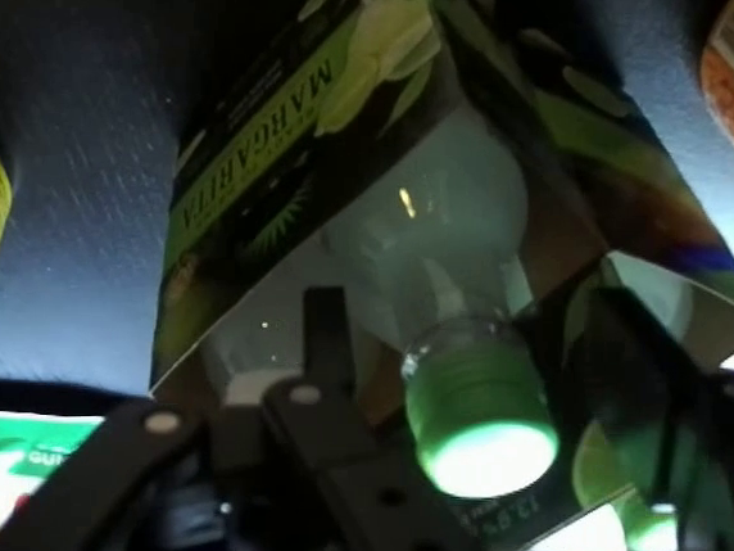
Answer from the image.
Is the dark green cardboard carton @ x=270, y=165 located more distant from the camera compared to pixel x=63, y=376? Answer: No
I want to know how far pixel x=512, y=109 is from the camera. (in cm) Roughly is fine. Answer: Approx. 20 cm
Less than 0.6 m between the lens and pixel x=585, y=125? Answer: Yes
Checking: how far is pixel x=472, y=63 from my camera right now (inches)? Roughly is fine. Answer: Approx. 8 in
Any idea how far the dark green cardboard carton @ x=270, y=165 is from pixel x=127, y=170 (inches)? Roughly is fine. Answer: Approx. 4 in
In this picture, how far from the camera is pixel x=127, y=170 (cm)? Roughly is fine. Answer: Approx. 32 cm
